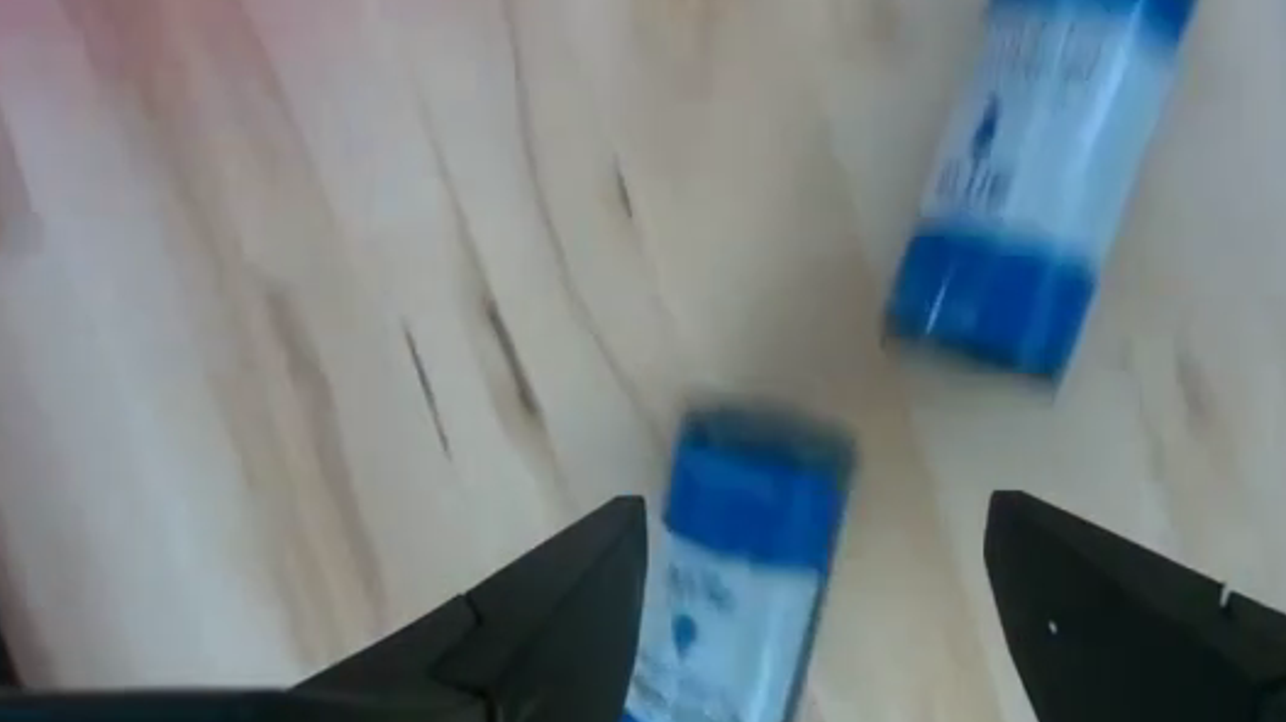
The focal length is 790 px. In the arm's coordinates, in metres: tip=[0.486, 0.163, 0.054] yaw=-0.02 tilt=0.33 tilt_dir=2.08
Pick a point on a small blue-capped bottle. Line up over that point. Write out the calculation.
Small blue-capped bottle: pixel (704, 579)
Spot straight below the gripper: (846, 475)
Error right in the image ≈ -0.025 m
Error up in the image ≈ -0.016 m
Image right, in the arm's axes = (cos(yaw), sin(yaw)) = (cos(-0.02), sin(-0.02)) = (1.000, -0.020)
Image up, in the arm's axes = (-sin(yaw), cos(yaw)) = (0.020, 1.000)
Move = error right × image right + error up × image up = -0.025 × (1.000, -0.020) + (-0.016) × (0.020, 1.000) = (-0.025, -0.015) m
New position = tip + move = (0.486, 0.163) + (-0.025, -0.015) = (0.461, 0.148) m
Distance to move = √((-0.025)² + (-0.015)²) = 0.029 m
Lined up before moving (within 0.02 m)? 0.029 ≥ 0.02, so no
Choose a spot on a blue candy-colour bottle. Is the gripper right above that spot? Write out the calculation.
Blue candy-colour bottle: pixel (1055, 115)
Spot straight below the gripper: (846, 475)
Error right in the image ≈ 0.034 m
Error up in the image ≈ 0.063 m
Image right, in the arm's axes = (cos(yaw), sin(yaw)) = (cos(-0.02), sin(-0.02)) = (1.000, -0.020)
Image up, in the arm's axes = (-sin(yaw), cos(yaw)) = (0.020, 1.000)
Move = error right × image right + error up × image up = 0.034 × (1.000, -0.020) + 0.063 × (0.020, 1.000) = (0.035, 0.062) m
New position = tip + move = (0.486, 0.163) + (0.035, 0.062) = (0.521, 0.225) m
Distance to move = √(0.035² + 0.062²) = 0.071 m
Lined up (within 0.02 m)? 0.071 ≥ 0.02, so no
